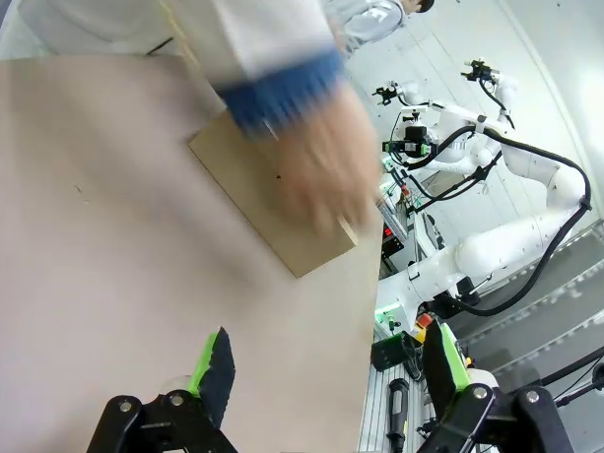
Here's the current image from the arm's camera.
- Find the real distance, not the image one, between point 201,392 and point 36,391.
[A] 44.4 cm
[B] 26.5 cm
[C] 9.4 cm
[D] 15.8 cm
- D
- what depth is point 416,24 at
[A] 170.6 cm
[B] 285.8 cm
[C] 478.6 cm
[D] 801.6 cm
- B
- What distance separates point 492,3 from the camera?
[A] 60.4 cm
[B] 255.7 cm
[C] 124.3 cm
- B
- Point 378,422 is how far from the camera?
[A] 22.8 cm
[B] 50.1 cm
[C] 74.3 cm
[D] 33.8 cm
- C
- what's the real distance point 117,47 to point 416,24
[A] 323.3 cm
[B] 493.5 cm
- A
